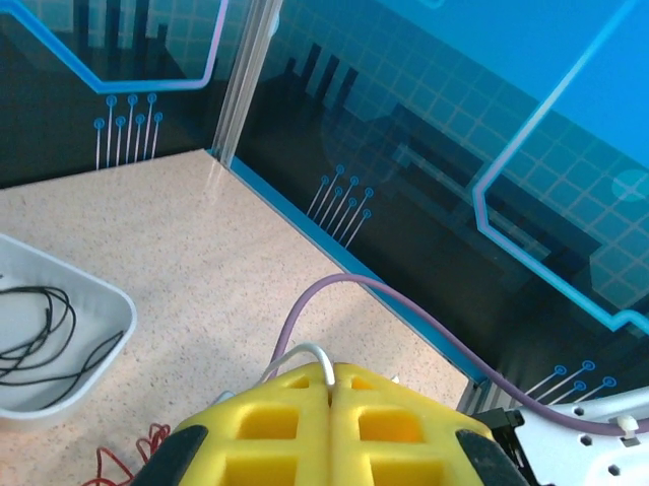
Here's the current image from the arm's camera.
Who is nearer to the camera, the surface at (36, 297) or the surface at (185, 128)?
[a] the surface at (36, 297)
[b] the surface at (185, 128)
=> [a] the surface at (36, 297)
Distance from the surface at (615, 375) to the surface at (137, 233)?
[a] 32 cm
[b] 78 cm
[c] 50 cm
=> [b] 78 cm
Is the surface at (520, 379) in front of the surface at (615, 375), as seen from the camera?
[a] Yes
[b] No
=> [b] No
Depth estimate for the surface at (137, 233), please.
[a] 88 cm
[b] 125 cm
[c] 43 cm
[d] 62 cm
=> [d] 62 cm
